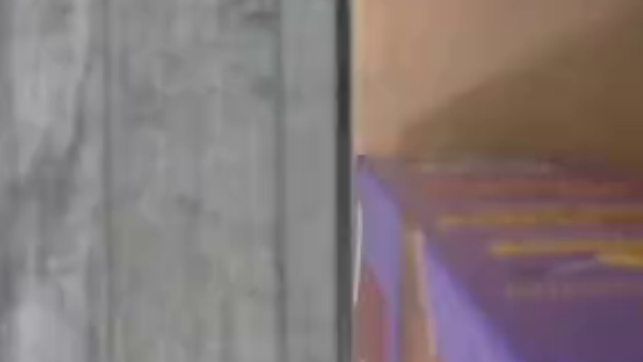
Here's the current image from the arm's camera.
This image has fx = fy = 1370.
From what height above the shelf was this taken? around 12.2 inches
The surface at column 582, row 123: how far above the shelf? around 0.0 inches
